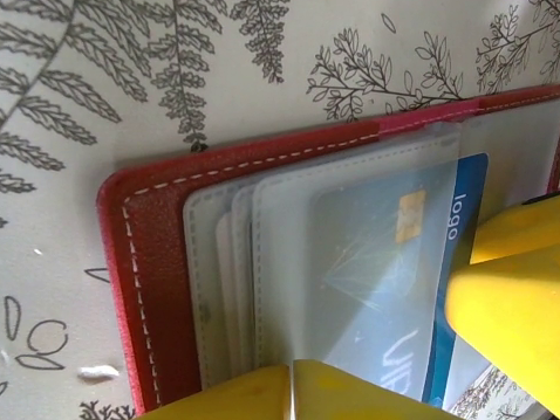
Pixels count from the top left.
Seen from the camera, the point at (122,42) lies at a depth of 6.3 centimeters.
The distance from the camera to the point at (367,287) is 10.5 centimeters.
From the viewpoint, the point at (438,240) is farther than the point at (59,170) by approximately 5.4 centimeters.
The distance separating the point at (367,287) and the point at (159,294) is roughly 5.0 centimeters.
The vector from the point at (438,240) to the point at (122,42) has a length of 8.8 centimeters.
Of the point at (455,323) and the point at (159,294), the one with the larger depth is the point at (455,323).
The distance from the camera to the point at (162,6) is 6.5 centimeters.
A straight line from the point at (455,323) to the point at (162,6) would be 10.4 centimeters long.
